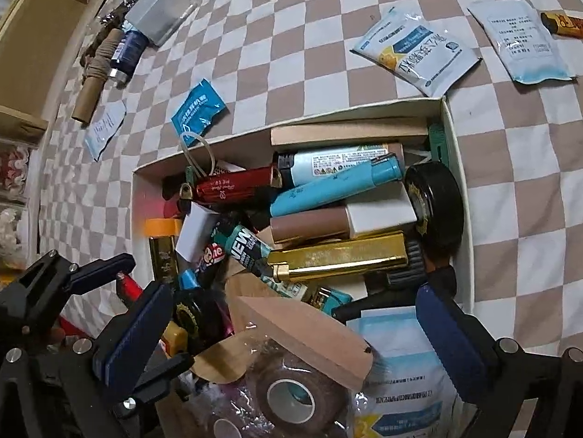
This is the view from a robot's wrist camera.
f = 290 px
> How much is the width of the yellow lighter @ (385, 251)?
about 1.8 cm
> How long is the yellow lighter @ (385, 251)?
about 7.5 cm
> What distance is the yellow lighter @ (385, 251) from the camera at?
about 14.9 cm
